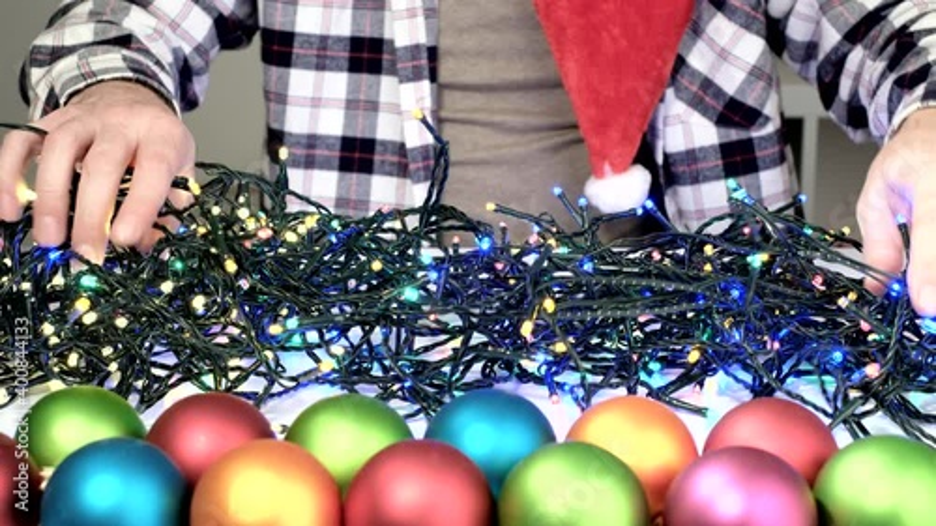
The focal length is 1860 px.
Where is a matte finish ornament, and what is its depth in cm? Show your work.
Position in the image: (571, 489)
Edges: (504, 489), (643, 491)
Apparent span = sqrt((643 - 504)^2 + (491 - 489)^2) = 139 px
True span ≈ 6.2 cm
Distance from the camera = focal length * true span / apparent span = 1860 * 6.2 / 139 = 83.0 cm
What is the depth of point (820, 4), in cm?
164.1
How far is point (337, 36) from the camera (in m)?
1.74
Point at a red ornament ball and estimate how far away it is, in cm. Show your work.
Position in the image: (777, 433)
Edges: (719, 420), (837, 448)
Apparent span = sqrt((837 - 719)^2 + (448 - 420)^2) = 121 px
True span ≈ 6.0 cm
Distance from the camera = focal length * true span / apparent span = 1860 * 6.0 / 121 = 92.2 cm
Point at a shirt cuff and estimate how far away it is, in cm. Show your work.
Position in the image: (94, 73)
Edges: (36, 83), (171, 75)
Apparent span = sqrt((171 - 36)^2 + (83 - 75)^2) = 135 px
True span ≈ 10.5 cm
Distance from the camera = focal length * true span / apparent span = 1860 * 10.5 / 135 = 144.7 cm
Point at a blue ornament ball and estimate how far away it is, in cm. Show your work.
Position in the image: (493, 431)
Edges: (431, 422), (555, 440)
Apparent span = sqrt((555 - 431)^2 + (440 - 422)^2) = 125 px
True span ≈ 6.2 cm
Distance from the camera = focal length * true span / apparent span = 1860 * 6.2 / 125 = 92.3 cm
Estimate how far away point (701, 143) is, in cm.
168.1
